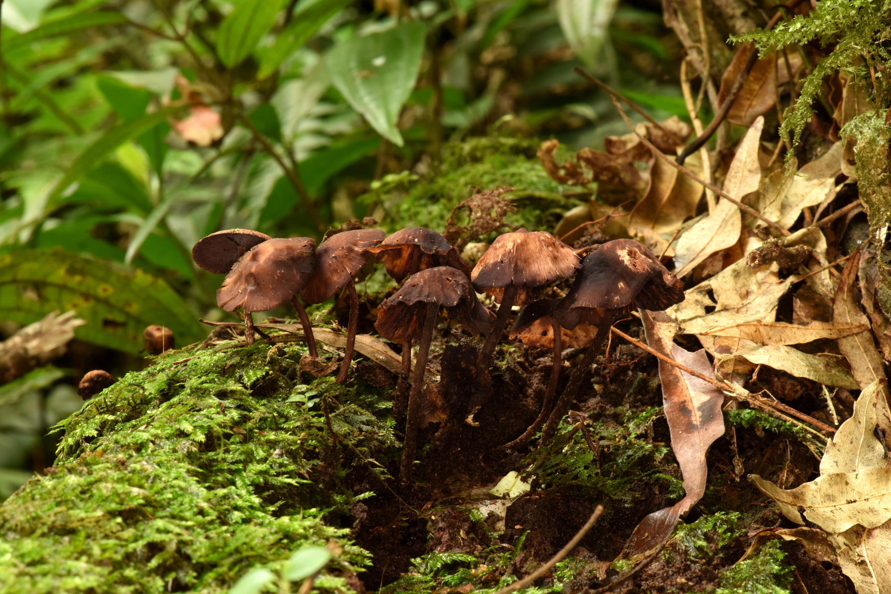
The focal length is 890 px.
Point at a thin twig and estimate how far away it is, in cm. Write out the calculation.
Position in the image: (728, 387)
Edge pixels: (612, 330), (835, 431)
Span in pixels = √((835 − 612)² + (431 − 330)²) = 245 px
Actual span ≈ 6.8 cm
Distance from the camera = focal length × actual span / span in pixels = 890 × 6.8 / 245 = 24.7 cm
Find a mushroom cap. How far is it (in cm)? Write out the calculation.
Position in the image: (620, 281)
Edge pixels: (563, 297), (675, 276)
Span in pixels = √((675 − 563)² + (297 − 276)²) = 114 px
Actual span ≈ 2.8 cm
Distance from the camera = focal length × actual span / span in pixels = 890 × 2.8 / 114 = 21.9 cm
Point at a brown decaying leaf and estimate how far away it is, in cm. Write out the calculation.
Position in the image: (682, 427)
Edge pixels: (666, 538), (670, 320)
Span in pixels = √((670 − 666)² + (538 − 320)²) = 218 px
Actual span ≈ 6.0 cm
Distance from the camera = focal length × actual span / span in pixels = 890 × 6.0 / 218 = 24.5 cm
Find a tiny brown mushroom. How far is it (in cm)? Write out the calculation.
Position in the image: (420, 327)
Edge pixels: (401, 478), (442, 266)
Span in pixels = √((442 − 401)² + (478 − 266)²) = 216 px
Actual span ≈ 5.6 cm
Distance from the camera = focal length × actual span / span in pixels = 890 × 5.6 / 216 = 23.1 cm
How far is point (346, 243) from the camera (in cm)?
23.3
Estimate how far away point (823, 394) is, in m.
0.257
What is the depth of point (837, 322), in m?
0.262
